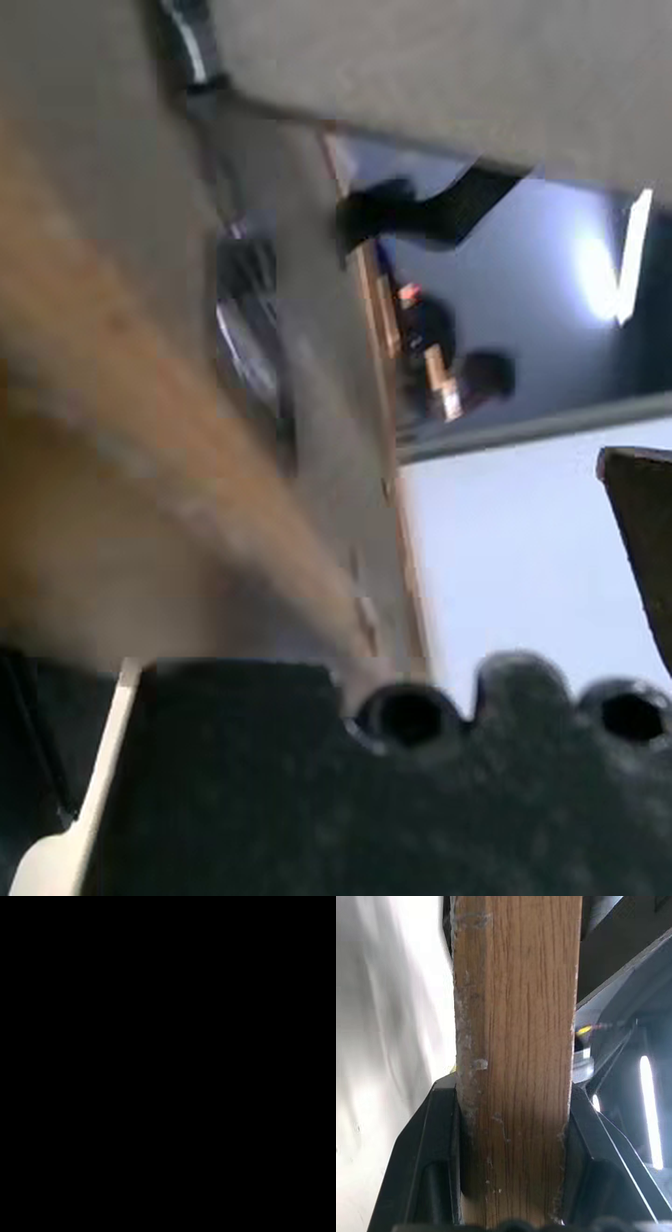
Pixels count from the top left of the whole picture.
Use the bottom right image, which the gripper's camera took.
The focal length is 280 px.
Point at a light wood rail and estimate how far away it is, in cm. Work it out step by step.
Pixel: (515, 1059)
Opposite edges: (457, 1060), (571, 1060)
Span in pixels = 571 − 457 = 114 px
Real span ≈ 2.6 cm
Distance = focal length × real span ÷ span in pixels = 280 × 2.6 ÷ 114 = 6.4 cm
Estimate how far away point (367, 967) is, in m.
0.190
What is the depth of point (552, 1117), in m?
0.065
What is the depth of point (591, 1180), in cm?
5.9
